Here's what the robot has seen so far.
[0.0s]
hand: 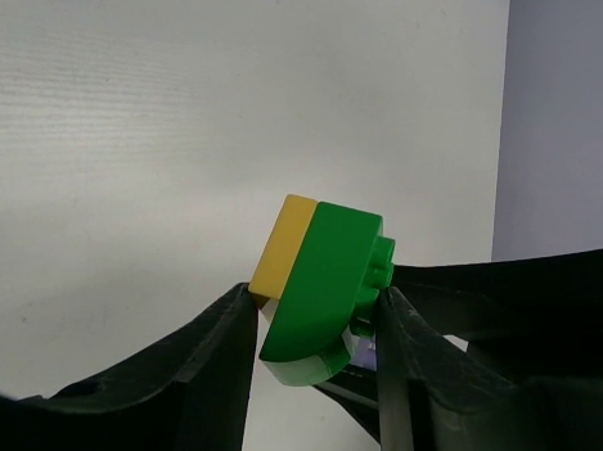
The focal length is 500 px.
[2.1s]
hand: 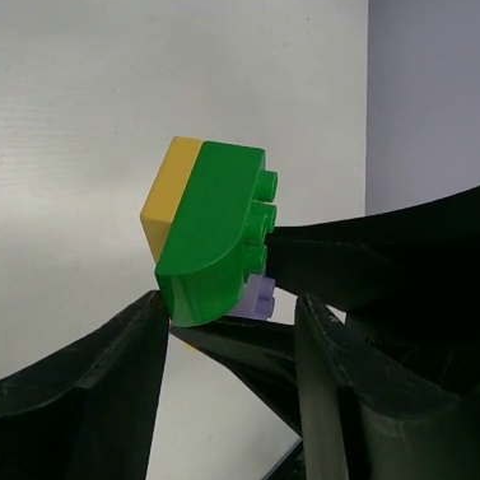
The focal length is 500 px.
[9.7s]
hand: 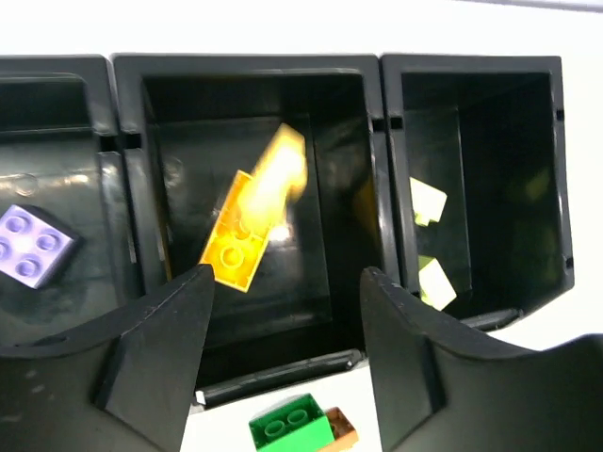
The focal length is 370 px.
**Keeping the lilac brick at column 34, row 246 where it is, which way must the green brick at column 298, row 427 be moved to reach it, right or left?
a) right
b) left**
b) left

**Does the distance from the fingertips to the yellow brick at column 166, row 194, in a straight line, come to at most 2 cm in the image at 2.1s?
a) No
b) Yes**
a) No

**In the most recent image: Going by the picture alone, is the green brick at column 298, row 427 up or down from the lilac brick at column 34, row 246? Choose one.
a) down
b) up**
a) down

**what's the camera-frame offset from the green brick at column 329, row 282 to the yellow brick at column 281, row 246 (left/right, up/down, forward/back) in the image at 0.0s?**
1.3 cm to the left, then 1.0 cm up, then 0.6 cm forward

